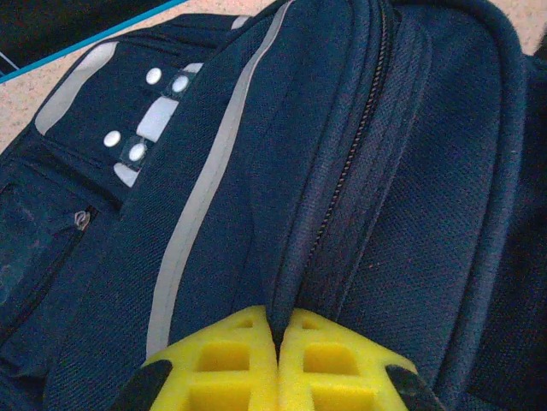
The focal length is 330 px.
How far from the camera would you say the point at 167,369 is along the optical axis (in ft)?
0.200

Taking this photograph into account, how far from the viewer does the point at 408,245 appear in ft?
0.289

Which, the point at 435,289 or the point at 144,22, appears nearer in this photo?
the point at 435,289

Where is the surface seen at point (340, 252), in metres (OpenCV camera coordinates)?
(0.018, 0.012, 0.087)

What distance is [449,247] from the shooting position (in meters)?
0.084

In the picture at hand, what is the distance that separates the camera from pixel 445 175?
9.1cm

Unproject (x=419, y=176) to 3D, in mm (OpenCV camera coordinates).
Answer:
(41, -8, 94)

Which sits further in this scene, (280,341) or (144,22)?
(144,22)

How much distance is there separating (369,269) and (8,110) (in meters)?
0.454

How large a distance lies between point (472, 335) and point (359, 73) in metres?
0.070

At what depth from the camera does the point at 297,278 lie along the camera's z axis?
82 millimetres

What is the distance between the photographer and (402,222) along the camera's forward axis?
91 mm

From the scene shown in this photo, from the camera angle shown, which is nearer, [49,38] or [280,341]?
[280,341]

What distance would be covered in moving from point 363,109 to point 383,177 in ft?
0.061

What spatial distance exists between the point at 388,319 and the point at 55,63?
1.516ft

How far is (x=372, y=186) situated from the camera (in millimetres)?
87

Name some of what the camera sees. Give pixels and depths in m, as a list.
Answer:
- zip [342,171]: 0.086 m
